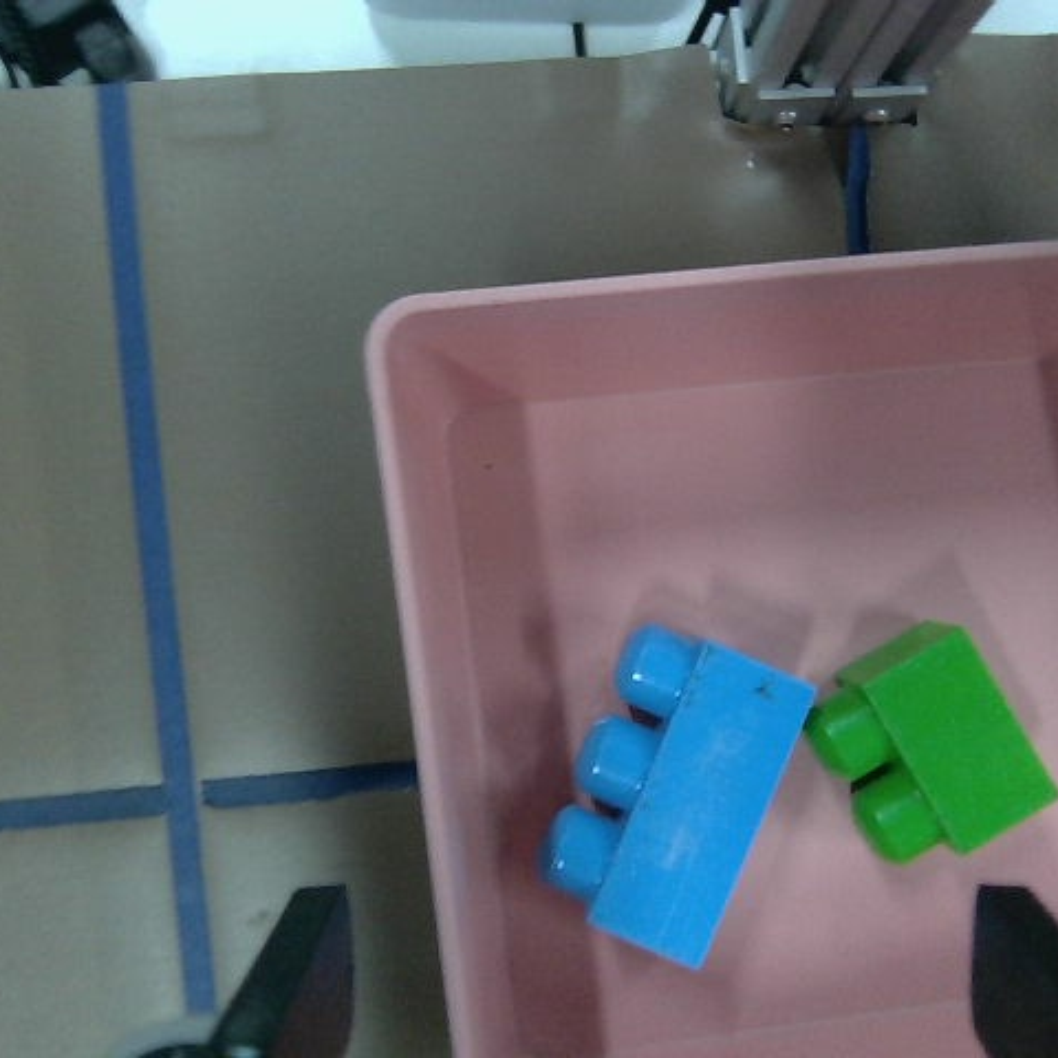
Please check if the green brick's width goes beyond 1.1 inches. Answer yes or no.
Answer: Yes.
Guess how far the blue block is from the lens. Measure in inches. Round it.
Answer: 12 inches.
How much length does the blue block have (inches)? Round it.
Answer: 4 inches.
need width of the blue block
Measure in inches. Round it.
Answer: 2 inches.
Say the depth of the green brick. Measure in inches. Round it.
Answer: 12 inches.
